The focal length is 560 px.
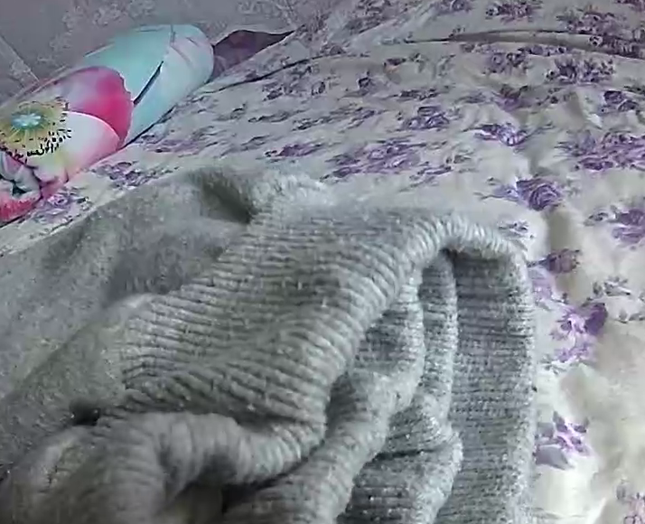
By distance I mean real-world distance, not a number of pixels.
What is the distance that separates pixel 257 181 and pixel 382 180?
22.1 centimetres

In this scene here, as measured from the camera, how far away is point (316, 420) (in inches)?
2.70

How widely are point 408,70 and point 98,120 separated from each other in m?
0.33

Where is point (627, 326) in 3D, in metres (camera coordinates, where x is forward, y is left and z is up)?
(0.182, -0.112, -0.016)

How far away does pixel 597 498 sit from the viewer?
0.413 ft

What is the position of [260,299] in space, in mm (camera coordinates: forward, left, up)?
(88, 10, -6)

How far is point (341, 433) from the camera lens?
0.230 ft

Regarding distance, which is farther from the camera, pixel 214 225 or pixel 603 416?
pixel 603 416

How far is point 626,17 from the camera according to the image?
506 millimetres

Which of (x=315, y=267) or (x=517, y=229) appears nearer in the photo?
(x=315, y=267)

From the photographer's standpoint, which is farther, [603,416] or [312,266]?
[603,416]

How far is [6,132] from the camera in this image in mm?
493

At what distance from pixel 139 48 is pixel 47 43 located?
289mm

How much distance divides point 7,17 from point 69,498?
103.3 cm

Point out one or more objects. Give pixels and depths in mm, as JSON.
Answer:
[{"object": "pants", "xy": [228, 469], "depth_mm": 60}]

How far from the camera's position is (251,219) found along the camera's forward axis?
11.4cm

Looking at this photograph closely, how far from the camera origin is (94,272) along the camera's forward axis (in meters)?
0.13

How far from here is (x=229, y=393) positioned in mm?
71
